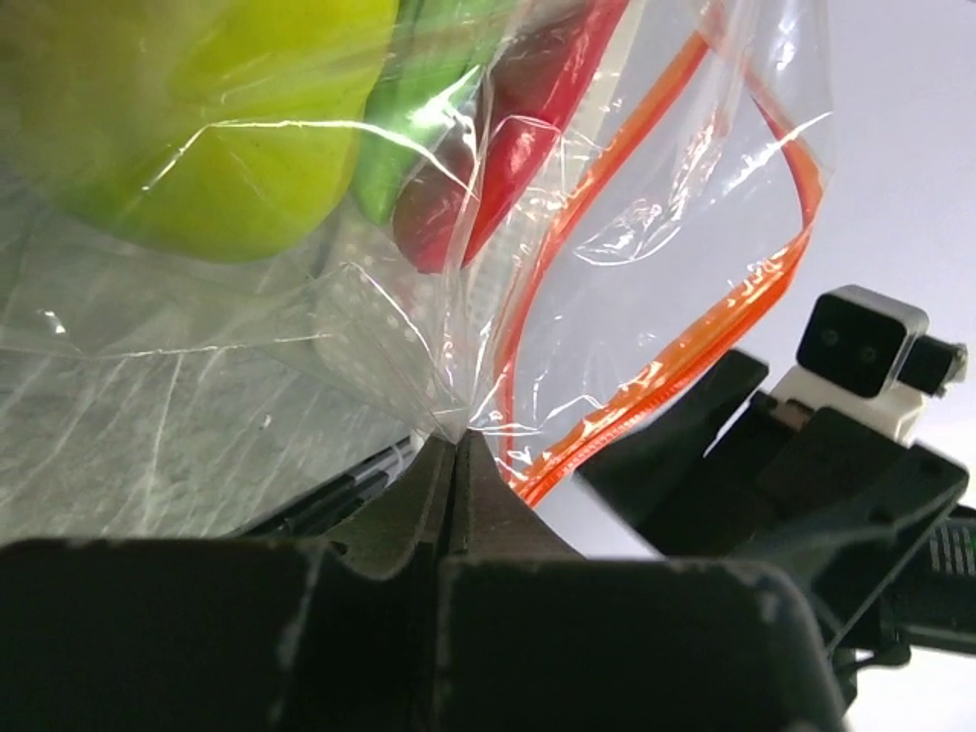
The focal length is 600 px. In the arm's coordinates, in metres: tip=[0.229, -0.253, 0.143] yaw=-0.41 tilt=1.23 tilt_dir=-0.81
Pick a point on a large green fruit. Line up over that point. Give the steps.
Large green fruit: pixel (191, 125)
Where the gripper would land: (32, 267)
Offset right in the image ≈ 0.045 m
Offset up in the image ≈ 0.024 m
Image right, in the arm's axes = (cos(yaw), sin(yaw)) = (cos(-0.41), sin(-0.41)) = (0.917, -0.399)
Image up, in the arm's axes = (-sin(yaw), cos(yaw)) = (0.399, 0.917)
Move = offset right × image right + offset up × image up = 0.045 × (0.917, -0.399) + 0.024 × (0.399, 0.917) = (0.051, 0.004) m
Target = tip + move = (0.229, -0.253) + (0.051, 0.004) = (0.280, -0.249) m
Distance to move = √(0.051² + 0.004²) = 0.051 m
Already lined up (within 0.02 m)? 0.051 ≥ 0.02, so no
